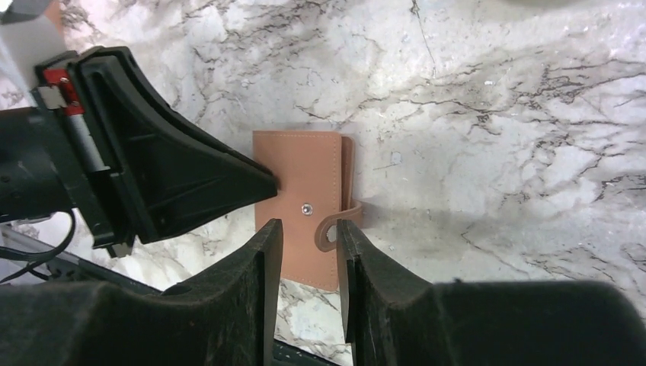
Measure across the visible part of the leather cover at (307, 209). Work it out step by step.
Real span ≈ 10.4 cm
Endpoints: (307, 131), (307, 284)
Apparent span = 284 - 131 = 153 px
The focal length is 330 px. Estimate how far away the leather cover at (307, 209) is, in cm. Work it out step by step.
Distance = focal length × real span / apparent span = 330 × 10.4 / 153 = 22.4 cm
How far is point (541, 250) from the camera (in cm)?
17.2
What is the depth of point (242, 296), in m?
0.082
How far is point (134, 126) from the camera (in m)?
0.165
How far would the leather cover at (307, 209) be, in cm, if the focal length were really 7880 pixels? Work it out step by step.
Distance = focal length × real span / apparent span = 7880 × 10.4 / 153 = 535.6 cm
